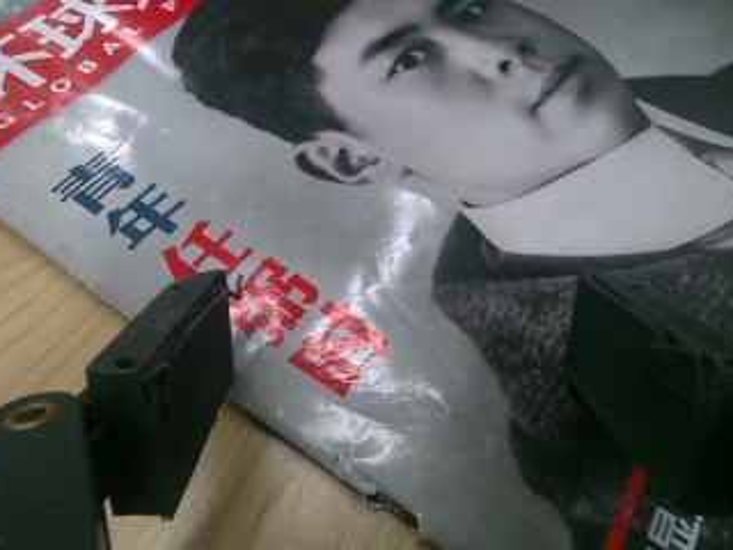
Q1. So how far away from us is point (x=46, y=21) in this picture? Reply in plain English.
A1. The distance between the lens and point (x=46, y=21) is 0.161 metres.

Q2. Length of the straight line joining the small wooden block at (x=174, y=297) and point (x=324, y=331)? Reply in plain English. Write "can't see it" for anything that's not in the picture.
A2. can't see it

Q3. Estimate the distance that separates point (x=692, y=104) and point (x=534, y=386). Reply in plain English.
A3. The 3D distance between point (x=692, y=104) and point (x=534, y=386) comes to 0.099 metres.

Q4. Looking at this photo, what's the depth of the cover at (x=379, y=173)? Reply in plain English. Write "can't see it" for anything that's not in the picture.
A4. The camera sees the cover at (x=379, y=173) at a depth of 0.131 metres.

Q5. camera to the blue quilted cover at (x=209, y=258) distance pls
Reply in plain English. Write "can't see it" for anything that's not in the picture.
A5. can't see it

